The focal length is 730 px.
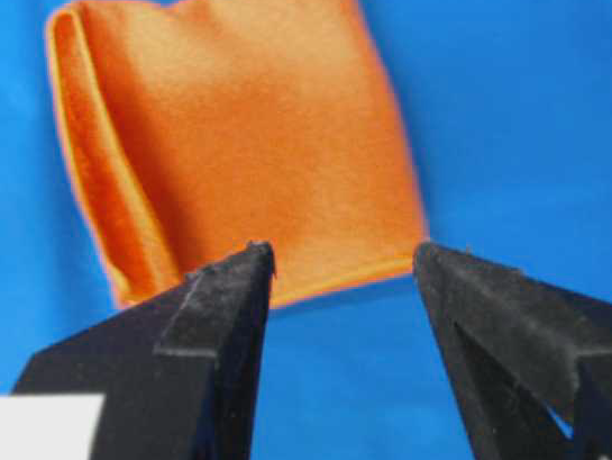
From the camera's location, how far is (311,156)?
0.332 metres

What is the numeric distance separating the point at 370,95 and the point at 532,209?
9.6cm

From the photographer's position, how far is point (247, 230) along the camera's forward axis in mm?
325

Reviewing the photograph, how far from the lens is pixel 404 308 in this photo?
0.336 m

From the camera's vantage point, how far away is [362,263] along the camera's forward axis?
32.1 cm

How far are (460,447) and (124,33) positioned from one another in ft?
0.796

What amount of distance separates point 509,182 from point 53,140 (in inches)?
8.55

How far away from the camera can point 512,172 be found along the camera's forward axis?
14.01 inches

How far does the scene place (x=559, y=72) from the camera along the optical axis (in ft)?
1.217

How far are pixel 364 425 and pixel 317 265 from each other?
0.239ft

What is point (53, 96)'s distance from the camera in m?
0.342

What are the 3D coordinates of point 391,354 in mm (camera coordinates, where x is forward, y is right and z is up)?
(330, 38, -56)

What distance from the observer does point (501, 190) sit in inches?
13.90

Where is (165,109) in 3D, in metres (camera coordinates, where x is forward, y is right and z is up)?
(0.333, -0.064, 0.055)

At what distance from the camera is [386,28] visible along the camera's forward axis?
0.368m

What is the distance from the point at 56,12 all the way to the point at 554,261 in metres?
0.258

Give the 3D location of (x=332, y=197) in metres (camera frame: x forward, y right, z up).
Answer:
(0.328, 0.012, 0.015)

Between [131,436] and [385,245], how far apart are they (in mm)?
256
